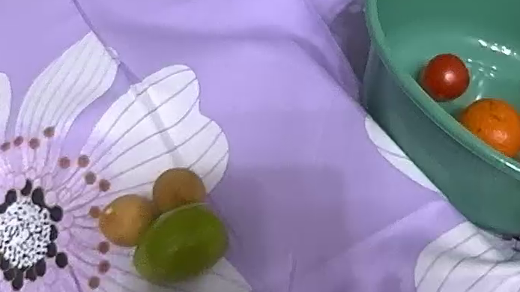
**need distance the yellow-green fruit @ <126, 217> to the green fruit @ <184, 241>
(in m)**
Straight line: 0.033 m.

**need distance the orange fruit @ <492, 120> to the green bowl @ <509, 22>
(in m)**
Straight line: 0.118 m.

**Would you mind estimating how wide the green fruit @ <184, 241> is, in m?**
Looks like 0.031 m.

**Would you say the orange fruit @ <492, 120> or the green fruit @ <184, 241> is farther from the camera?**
The orange fruit sits farther back.

